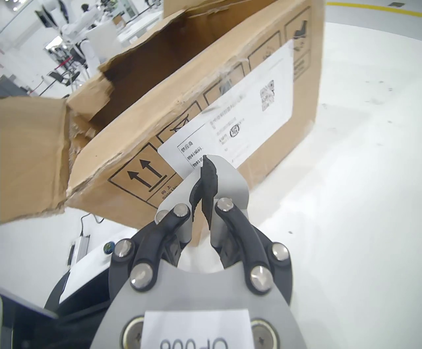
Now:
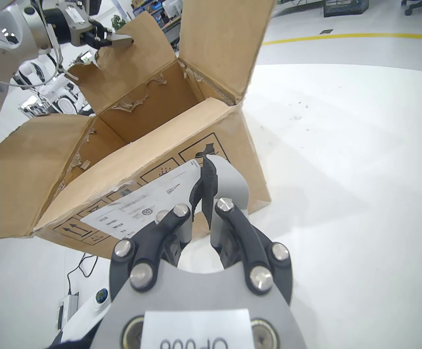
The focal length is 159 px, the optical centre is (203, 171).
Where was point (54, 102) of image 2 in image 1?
[76, 44]
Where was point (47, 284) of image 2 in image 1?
[62, 223]
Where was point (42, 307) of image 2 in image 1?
[56, 243]
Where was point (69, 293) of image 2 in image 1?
[81, 235]
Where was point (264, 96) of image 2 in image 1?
[331, 63]
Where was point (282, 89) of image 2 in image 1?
[358, 58]
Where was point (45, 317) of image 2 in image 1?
[57, 252]
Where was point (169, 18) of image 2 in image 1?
out of view
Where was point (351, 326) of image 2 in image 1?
out of view
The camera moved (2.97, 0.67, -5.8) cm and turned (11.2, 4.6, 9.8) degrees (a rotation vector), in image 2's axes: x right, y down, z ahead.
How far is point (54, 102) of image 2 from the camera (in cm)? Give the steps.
Same point in image 1: (76, 44)
Lens distortion: too large to triangulate
Depth by eye ≈ 169.5 cm
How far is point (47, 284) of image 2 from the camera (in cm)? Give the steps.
Same point in image 1: (62, 223)
Lens distortion: too large to triangulate
Depth by eye ≈ 123.4 cm
